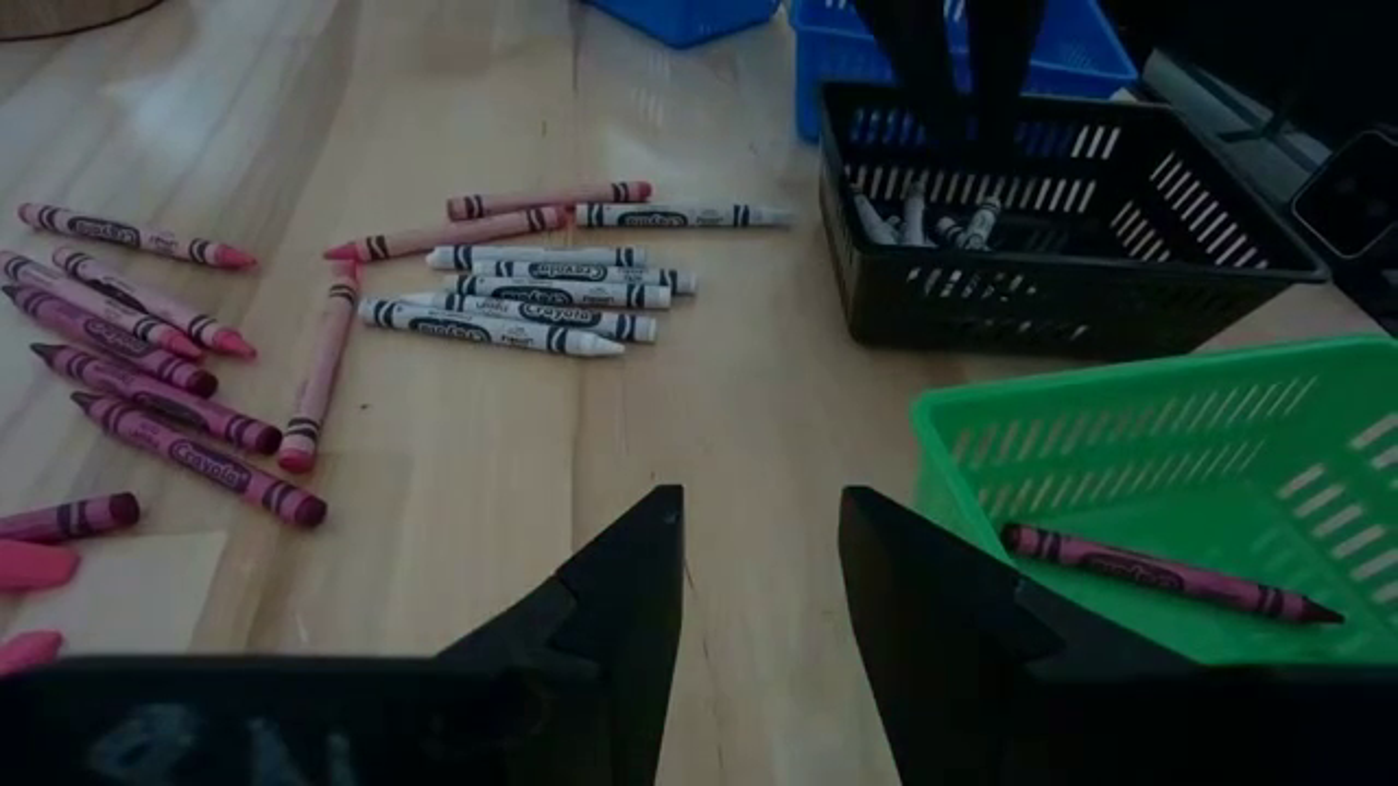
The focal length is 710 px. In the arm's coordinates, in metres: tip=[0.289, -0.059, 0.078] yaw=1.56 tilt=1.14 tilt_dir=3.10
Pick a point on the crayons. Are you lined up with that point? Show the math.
Crayons: pixel (525, 295)
Where the gripper would land if lowered straight down: (717, 730)
Offset right in the image: about -0.071 m
Offset up in the image: about 0.144 m
Image right, in the arm's axes = (cos(yaw), sin(yaw)) = (cos(1.56), sin(1.56)) = (0.011, 1.000)
Image up, in the arm's axes = (-sin(yaw), cos(yaw)) = (-1.000, 0.011)
Move = offset right * image right + offset up * image up = -0.071 * (0.011, 1.000) + 0.144 * (-1.000, 0.011) = (-0.145, -0.069) m
New position = tip + move = (0.289, -0.059) + (-0.145, -0.069) = (0.144, -0.128) m
Length of the move = sqrt((-0.145)^2 + (-0.069)^2) = 0.161 m
Lined up (within 0.02 m)? 0.161 >= 0.02, so no
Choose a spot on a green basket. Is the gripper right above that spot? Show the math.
Green basket: pixel (1311, 437)
Where the gripper would land if lowered straight down: (717, 730)
Offset right in the image: about 0.176 m
Offset up in the image: about 0.078 m
Image right, in the arm's axes = (cos(yaw), sin(yaw)) = (cos(1.56), sin(1.56)) = (0.011, 1.000)
Image up, in the arm's axes = (-sin(yaw), cos(yaw)) = (-1.000, 0.011)
Move = offset right * image right + offset up * image up = 0.176 * (0.011, 1.000) + 0.078 * (-1.000, 0.011) = (-0.076, 0.177) m
New position = tip + move = (0.289, -0.059) + (-0.076, 0.177) = (0.213, 0.118) m
Length of the move = sqrt((-0.076)^2 + 0.177^2) = 0.193 m
Lined up (within 0.02 m)? 0.193 >= 0.02, so no
